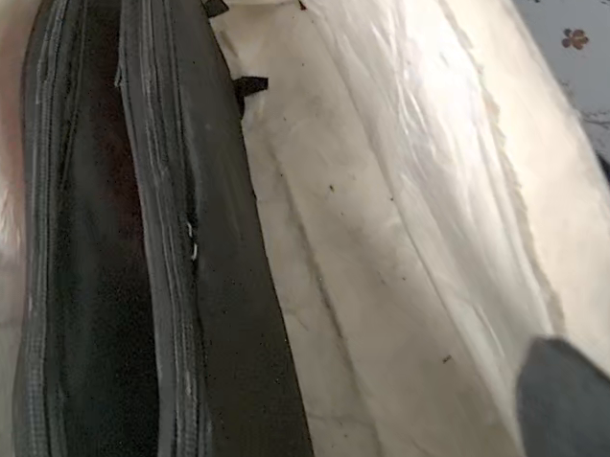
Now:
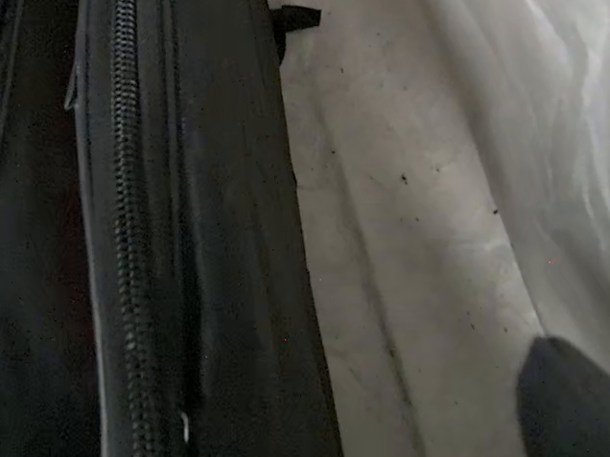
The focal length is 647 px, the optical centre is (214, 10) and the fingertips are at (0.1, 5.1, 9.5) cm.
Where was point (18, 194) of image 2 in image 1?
[87, 140]
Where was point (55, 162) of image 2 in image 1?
[105, 127]
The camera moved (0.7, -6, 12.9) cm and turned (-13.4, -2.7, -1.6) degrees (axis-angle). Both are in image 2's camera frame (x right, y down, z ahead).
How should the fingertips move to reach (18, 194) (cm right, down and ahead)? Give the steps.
Match in image 1: (87, 140)
Lens distortion: small
With the camera's turn undone = (87, 140) rotated by (13.4, 2.7, 1.6) degrees = (119, -17)
Parallax in y = -17 - 194 = -211 px
Pixels from centre = -17 - 10 = -27 px
Depth = (focal length × move down - pixels from centre × move ahead) / parallax = (647 × (-6) - (-27) × 12.9) / (-211) = (-3882 - (-348.3)) / (-211) = -3533.7 / (-211) = 16.7 cm
Right of the camera ≈ -5.0 cm
Down from the camera ≈ 4.5 cm
From the fingertips = (right, down, depth) - fingertips = (-5.0, 4.5, 16.7) - (0.1, 5.1, 9.5) = (-5.1, -0.6, 7.2) cm
Would closing now pinch that exact spot? no
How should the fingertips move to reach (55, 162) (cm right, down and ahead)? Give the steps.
Match in image 1: (105, 127)
Lens distortion: small
With the camera's turn undone = (105, 127) rotated by (13.4, 2.7, 1.6) degrees = (136, -28)
Parallax in y = -28 - 162 = -190 px
Pixels from centre = -28 - 10 = -38 px
Depth = (focal length × move down - pixels from centre × move ahead) / parallax = (647 × (-6) - (-38) × 12.9) / (-190) = (-3882 - (-490.2)) / (-190) = -3391.8 / (-190) = 17.9 cm
Right of the camera ≈ -4.4 cm
Down from the camera ≈ 3.9 cm
From the fingertips = (right, down, depth) - fingertips = (-4.4, 3.9, 17.9) - (0.1, 5.1, 9.5) = (-4.5, -1.2, 8.4) cm
Would closing now pinch that exact spot? no
